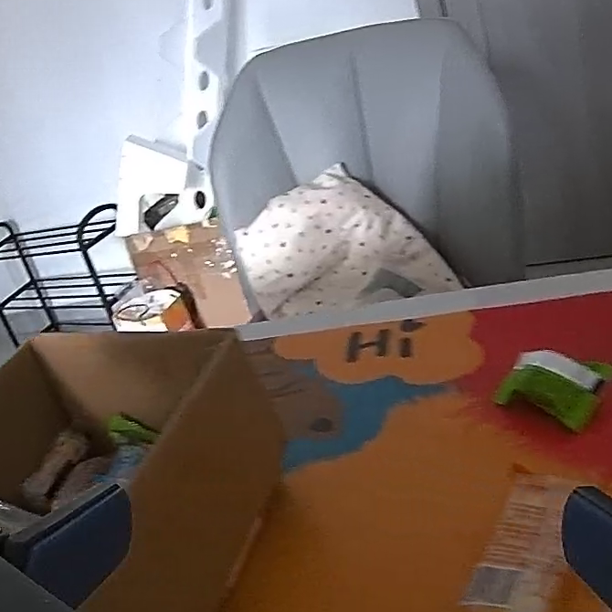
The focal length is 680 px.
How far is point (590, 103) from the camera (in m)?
1.804
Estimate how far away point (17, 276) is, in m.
2.506
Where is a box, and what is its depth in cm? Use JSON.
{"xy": [221, 444], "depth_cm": 31.9}
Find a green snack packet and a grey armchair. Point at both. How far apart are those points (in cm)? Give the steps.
Green snack packet: at (555, 385), depth ≈ 37.6 cm
Grey armchair: at (385, 153), depth ≈ 107.1 cm
Gap across the image ≈ 31.5 cm
Depth gap = 107.1 − 37.6 = 69.5 cm
Total distance = √(gap across the image² + depth gap²) = √(31.5² + 69.5²) = 76.3 cm
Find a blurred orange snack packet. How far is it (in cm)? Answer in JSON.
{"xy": [510, 565], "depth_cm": 27.5}
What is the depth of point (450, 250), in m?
1.056
